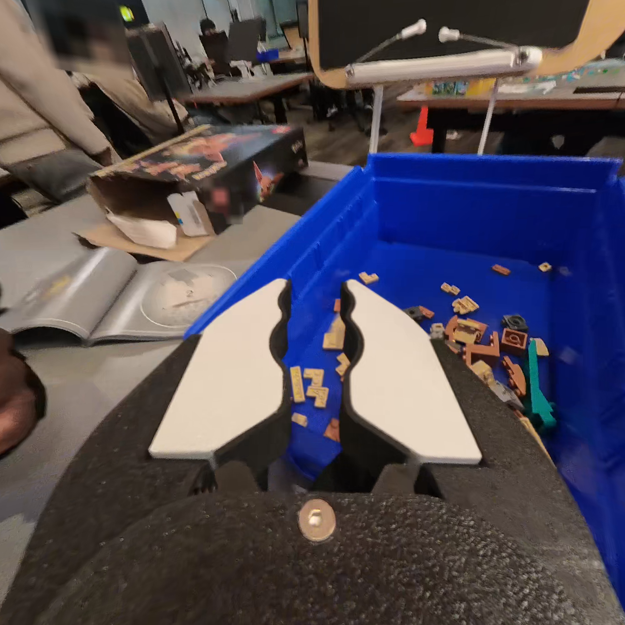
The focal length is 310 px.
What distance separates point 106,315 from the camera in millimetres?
349

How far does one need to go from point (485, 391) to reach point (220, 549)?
67 mm

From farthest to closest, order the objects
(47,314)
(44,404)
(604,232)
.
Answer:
1. (47,314)
2. (604,232)
3. (44,404)

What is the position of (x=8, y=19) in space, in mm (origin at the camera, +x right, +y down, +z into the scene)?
(-803, -776, 811)

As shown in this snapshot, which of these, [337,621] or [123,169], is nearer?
[337,621]

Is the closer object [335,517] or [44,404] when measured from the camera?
[335,517]

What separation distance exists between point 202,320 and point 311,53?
43.4 centimetres

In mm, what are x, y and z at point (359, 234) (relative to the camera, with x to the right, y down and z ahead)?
(52, -86, 332)

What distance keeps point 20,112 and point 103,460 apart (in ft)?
4.55

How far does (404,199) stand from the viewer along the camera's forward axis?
33.7cm

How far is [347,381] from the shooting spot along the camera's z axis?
0.08 m

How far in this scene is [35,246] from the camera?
0.53 metres

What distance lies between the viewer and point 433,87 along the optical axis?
1.40 m

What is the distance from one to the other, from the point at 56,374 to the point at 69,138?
3.588 ft

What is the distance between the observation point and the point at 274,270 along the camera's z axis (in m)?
0.22

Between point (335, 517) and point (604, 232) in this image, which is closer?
point (335, 517)

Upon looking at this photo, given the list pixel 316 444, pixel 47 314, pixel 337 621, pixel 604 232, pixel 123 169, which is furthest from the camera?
pixel 123 169

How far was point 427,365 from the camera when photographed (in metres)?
0.09

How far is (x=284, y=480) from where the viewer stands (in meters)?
0.21

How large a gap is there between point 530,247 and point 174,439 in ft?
1.14

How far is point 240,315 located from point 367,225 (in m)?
0.28

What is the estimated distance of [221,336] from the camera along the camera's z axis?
3.71 inches

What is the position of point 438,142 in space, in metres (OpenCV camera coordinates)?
(0.721, -0.975, 1.730)
